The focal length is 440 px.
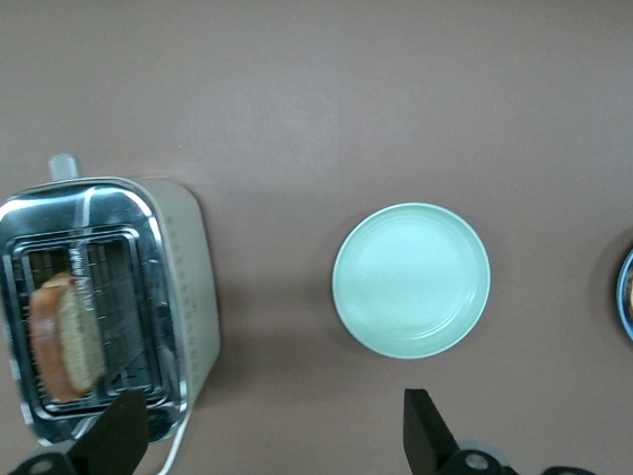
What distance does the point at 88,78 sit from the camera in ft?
1.735

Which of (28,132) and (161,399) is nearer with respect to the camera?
(161,399)

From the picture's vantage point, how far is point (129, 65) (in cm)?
52.9

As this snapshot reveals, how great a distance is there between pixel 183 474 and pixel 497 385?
0.442 metres

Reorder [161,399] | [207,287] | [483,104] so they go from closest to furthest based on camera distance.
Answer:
[161,399] → [207,287] → [483,104]

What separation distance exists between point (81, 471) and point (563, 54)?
0.643m

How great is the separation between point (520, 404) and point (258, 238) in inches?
16.45

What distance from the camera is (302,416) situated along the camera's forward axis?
58.7 cm

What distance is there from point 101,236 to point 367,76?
36.3 centimetres

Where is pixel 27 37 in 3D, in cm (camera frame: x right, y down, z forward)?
(-35.4, -24.5, 52.0)

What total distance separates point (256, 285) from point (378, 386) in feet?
0.693

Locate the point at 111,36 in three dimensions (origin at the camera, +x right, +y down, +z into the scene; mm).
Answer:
(-252, -246, 524)

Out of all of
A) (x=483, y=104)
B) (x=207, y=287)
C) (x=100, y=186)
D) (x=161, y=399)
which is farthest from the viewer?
(x=483, y=104)

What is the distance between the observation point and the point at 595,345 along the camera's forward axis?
0.594 m

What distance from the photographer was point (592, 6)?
0.545m

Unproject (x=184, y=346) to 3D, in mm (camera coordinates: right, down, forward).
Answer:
(-121, 100, 397)

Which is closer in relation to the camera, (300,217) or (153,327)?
(153,327)

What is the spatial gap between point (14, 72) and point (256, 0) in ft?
1.023

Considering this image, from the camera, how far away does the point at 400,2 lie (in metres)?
0.535

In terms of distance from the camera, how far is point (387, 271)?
56.5 cm

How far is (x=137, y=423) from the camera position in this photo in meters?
0.142

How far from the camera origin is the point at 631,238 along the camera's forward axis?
0.579m
